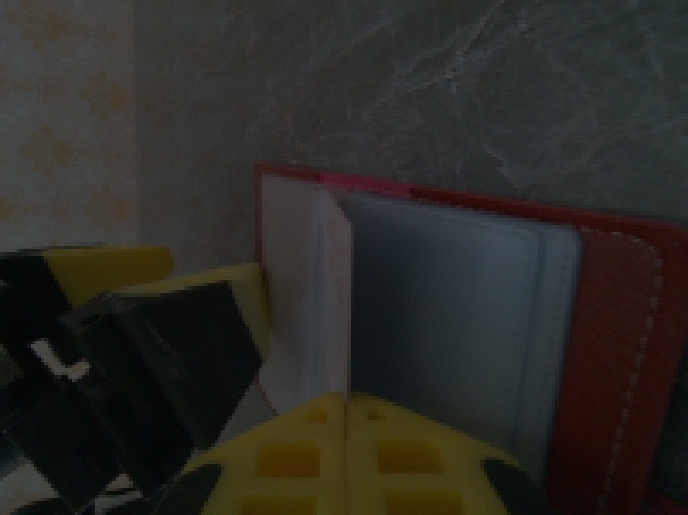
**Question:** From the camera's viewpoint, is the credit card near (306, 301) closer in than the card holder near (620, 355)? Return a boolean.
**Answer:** False

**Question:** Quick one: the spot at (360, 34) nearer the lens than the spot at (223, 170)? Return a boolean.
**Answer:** True

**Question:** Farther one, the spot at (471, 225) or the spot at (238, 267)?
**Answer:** Between the spot at (471, 225) and the spot at (238, 267), the one lying at greater depth is the spot at (238, 267).

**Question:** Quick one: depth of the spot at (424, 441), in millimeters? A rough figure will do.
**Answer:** The spot at (424, 441) has a depth from the camera of 71 mm.

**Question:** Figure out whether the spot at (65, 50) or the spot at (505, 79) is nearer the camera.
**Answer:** The nearer to the camera, of the spot at (505, 79) and the spot at (65, 50), is the spot at (505, 79).

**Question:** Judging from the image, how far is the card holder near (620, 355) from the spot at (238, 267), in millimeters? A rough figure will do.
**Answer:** distance from the card holder near (620, 355) to the spot at (238, 267) is roughly 135 mm

